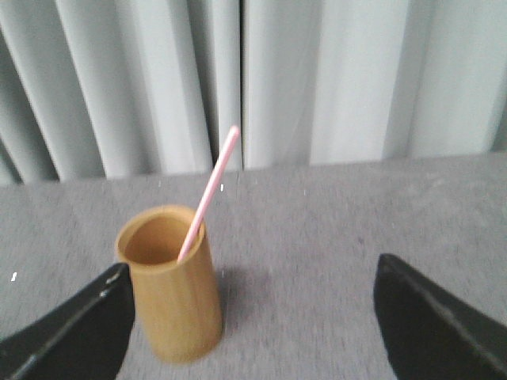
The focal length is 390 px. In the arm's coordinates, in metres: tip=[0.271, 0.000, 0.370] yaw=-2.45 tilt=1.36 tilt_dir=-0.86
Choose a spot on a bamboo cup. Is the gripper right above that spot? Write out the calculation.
Bamboo cup: pixel (168, 286)
Going straight down, the gripper lands: below the image
Error right in the image: about -0.090 m
Error up in the image: about 0.138 m
Image right, in the arm's axes = (cos(yaw), sin(yaw)) = (cos(-2.45), sin(-2.45)) = (-0.770, -0.638)
Image up, in the arm's axes = (-sin(yaw), cos(yaw)) = (0.638, -0.770)
Move = error right * image right + error up * image up = -0.090 * (-0.770, -0.638) + 0.138 * (0.638, -0.770) = (0.157, -0.049) m
Goal = tip + move = (0.271, 0.000) + (0.157, -0.049) = (0.428, -0.049) m
Distance to move = sqrt(0.157^2 + (-0.049)^2) = 0.164 m
Lined up (within 0.02 m)? 0.164 >= 0.02, so no
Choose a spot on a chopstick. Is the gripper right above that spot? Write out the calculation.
Chopstick: pixel (207, 195)
Going straight down, the gripper lands: below the image
Error right in the image: about -0.055 m
Error up in the image: about 0.197 m
Image right, in the arm's axes = (cos(yaw), sin(yaw)) = (cos(-2.45), sin(-2.45)) = (-0.770, -0.638)
Image up, in the arm's axes = (-sin(yaw), cos(yaw)) = (0.638, -0.770)
Move = error right * image right + error up * image up = -0.055 * (-0.770, -0.638) + 0.197 * (0.638, -0.770) = (0.168, -0.117) m
Goal = tip + move = (0.271, 0.000) + (0.168, -0.117) = (0.439, -0.117) m
Distance to move = sqrt(0.168^2 + (-0.117)^2) = 0.205 m
Lined up (within 0.02 m)? 0.205 >= 0.02, so no
